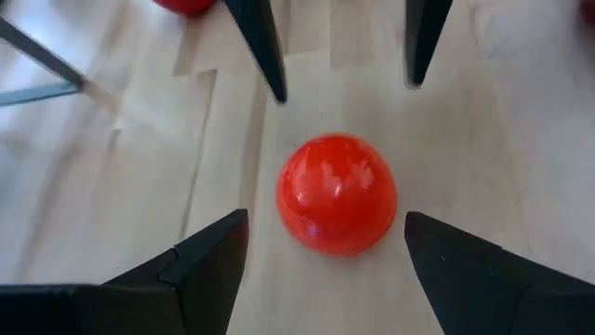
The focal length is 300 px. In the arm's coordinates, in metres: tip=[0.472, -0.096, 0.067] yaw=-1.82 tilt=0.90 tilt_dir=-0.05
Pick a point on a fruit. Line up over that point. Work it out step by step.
Fruit: at (337, 194)
Where the gripper would land: (333, 233)
Offset right in the image ≈ 0.004 m
Offset up in the image ≈ 0.013 m
Image right, in the arm's axes = (cos(yaw), sin(yaw)) = (cos(-1.82), sin(-1.82)) = (-0.247, -0.969)
Image up, in the arm's axes = (-sin(yaw), cos(yaw)) = (0.969, -0.247)
Move = offset right × image right + offset up × image up = 0.004 × (-0.247, -0.969) + 0.013 × (0.969, -0.247) = (0.012, -0.007) m
Target = tip + move = (0.472, -0.096) + (0.012, -0.007) = (0.484, -0.103) m
Distance to move = √(0.012² + (-0.007)²) = 0.014 m
Already lined up (within 0.02 m)? 0.014 < 0.02, so yes
